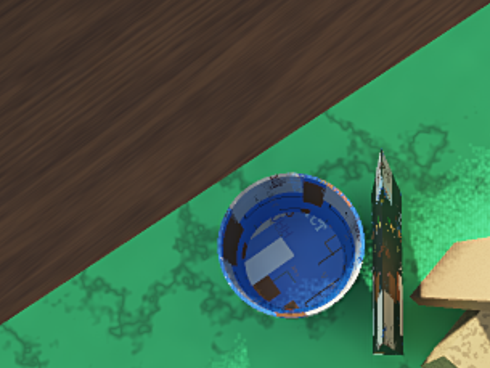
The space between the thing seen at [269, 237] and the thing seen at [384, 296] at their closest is 0.8 centimetres.
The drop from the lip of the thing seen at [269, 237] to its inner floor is 5.6 centimetres.
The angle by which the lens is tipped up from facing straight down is 16°.
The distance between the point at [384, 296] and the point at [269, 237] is 12.4 centimetres.
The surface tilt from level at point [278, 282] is 0°.
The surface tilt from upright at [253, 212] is 12°.
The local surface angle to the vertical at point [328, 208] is 12°.
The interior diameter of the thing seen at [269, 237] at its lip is 8.5 centimetres.
